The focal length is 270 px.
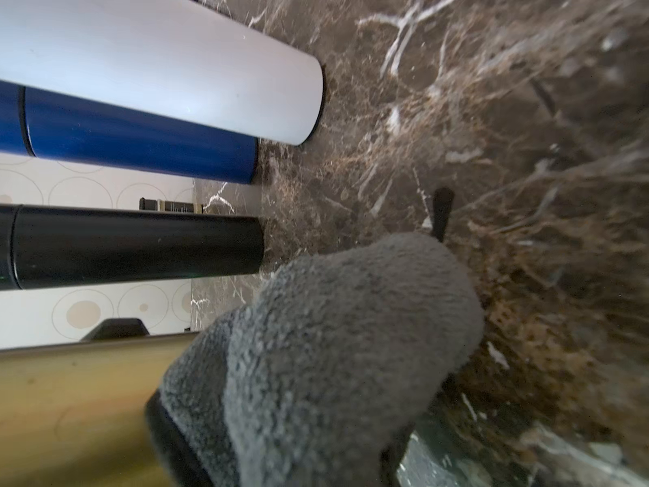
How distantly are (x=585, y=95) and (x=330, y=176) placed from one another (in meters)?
0.135

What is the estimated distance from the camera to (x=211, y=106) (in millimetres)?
173

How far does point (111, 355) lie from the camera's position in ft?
0.324

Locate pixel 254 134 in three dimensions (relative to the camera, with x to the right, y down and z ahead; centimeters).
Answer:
(-5.5, -8.0, 21.1)

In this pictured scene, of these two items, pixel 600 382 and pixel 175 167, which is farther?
pixel 175 167

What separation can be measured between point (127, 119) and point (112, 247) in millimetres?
107

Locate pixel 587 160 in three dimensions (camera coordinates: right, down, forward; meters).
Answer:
(0.085, -0.025, 0.093)

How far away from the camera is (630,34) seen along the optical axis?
0.086 m

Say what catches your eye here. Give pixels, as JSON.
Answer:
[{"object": "grey cloth", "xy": [335, 337]}]

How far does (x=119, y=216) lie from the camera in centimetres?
22.8

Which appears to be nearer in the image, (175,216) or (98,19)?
(98,19)

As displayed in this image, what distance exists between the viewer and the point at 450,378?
0.131 metres

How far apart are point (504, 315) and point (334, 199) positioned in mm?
122

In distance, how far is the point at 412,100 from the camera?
146 millimetres

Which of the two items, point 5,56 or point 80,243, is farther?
point 80,243

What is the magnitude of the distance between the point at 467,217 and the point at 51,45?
20.5 centimetres

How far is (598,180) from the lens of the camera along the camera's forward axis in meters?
0.091

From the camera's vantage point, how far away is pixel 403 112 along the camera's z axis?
0.494ft
